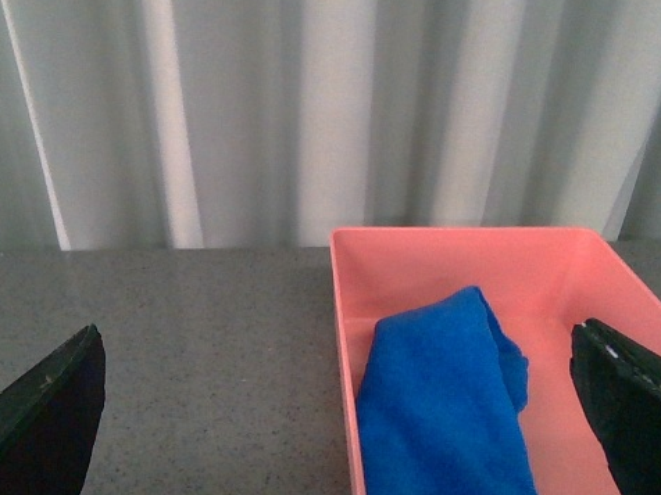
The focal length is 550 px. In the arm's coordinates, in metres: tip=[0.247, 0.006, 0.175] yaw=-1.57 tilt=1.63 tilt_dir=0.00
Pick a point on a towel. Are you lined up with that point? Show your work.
Towel: at (445, 429)
Going straight down, the gripper lands: below the image
Error right in the image ≈ 0.104 m
Error up in the image ≈ 0.199 m
Image right, in the arm's axes = (cos(yaw), sin(yaw)) = (cos(-1.57), sin(-1.57)) = (0.001, -1.000)
Image up, in the arm's axes = (-sin(yaw), cos(yaw)) = (1.000, 0.001)
Move = error right * image right + error up * image up = 0.104 * (0.001, -1.000) + 0.199 * (1.000, 0.001) = (0.199, -0.104) m
Target = tip + move = (0.247, 0.006) + (0.199, -0.104) = (0.446, -0.098) m
Length of the move = sqrt(0.199^2 + (-0.104)^2) = 0.225 m
Lined up (within 0.02 m)? 0.225 >= 0.02, so no
